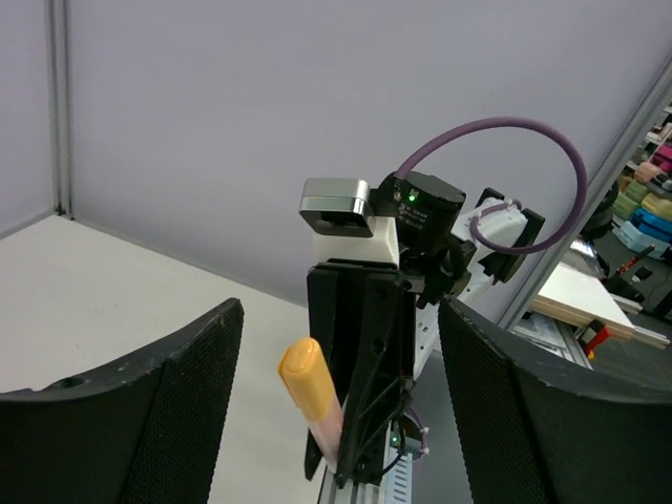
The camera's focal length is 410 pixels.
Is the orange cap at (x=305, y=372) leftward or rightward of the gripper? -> Left
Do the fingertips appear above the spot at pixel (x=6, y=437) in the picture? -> Yes
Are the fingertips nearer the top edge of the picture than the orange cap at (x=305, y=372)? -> Yes
